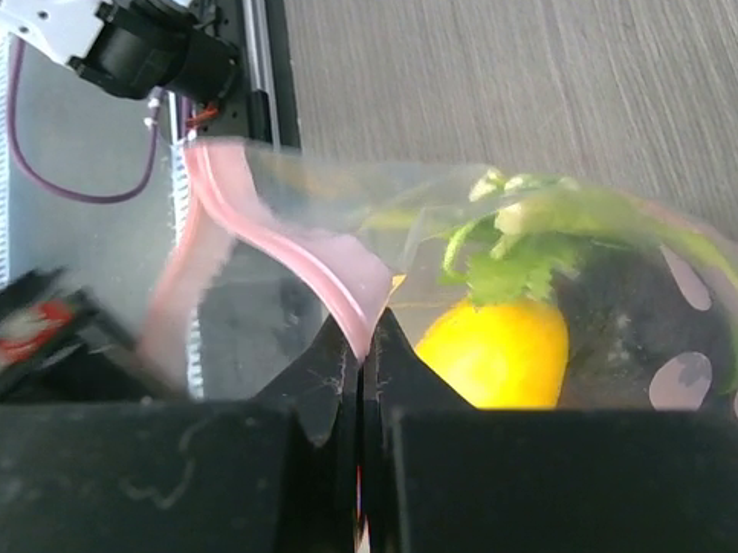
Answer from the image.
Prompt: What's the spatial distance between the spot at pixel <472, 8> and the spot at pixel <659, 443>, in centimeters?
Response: 45.6 cm

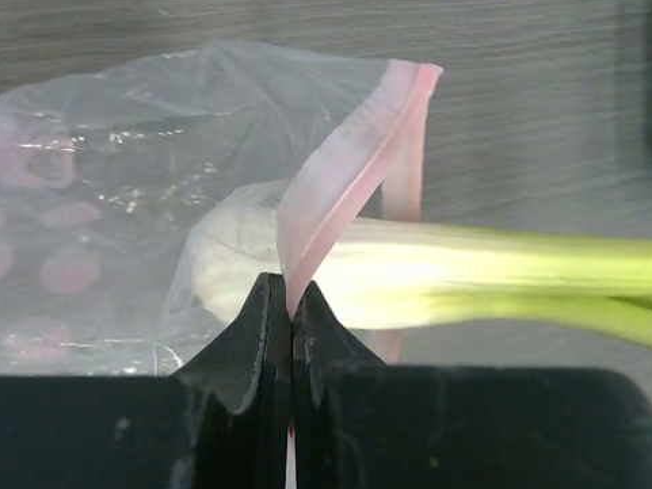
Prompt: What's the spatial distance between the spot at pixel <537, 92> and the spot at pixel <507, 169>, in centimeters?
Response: 6.3 cm

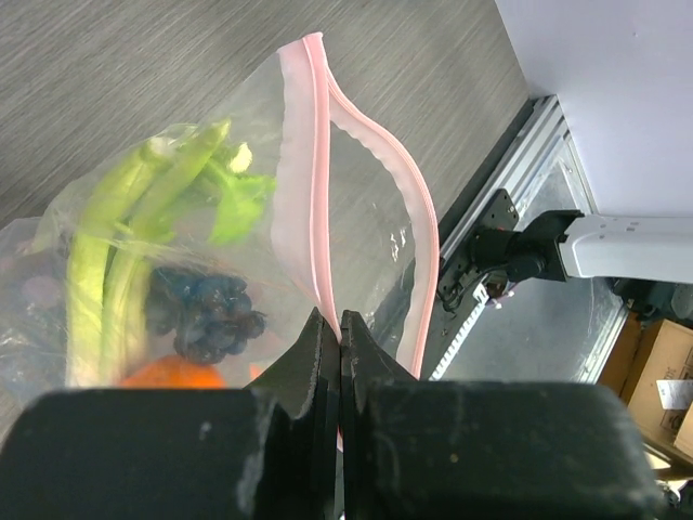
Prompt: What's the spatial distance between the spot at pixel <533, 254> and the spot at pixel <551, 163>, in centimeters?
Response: 28.9 cm

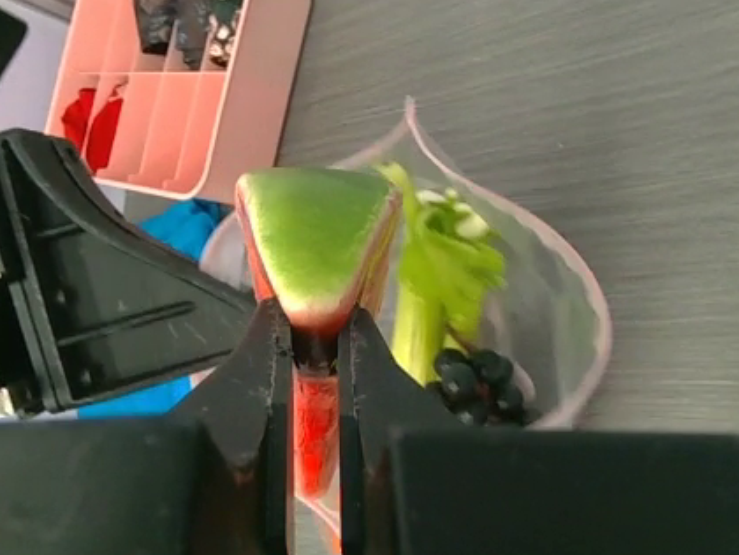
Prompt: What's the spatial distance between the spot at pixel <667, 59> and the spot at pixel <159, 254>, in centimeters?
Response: 34.8 cm

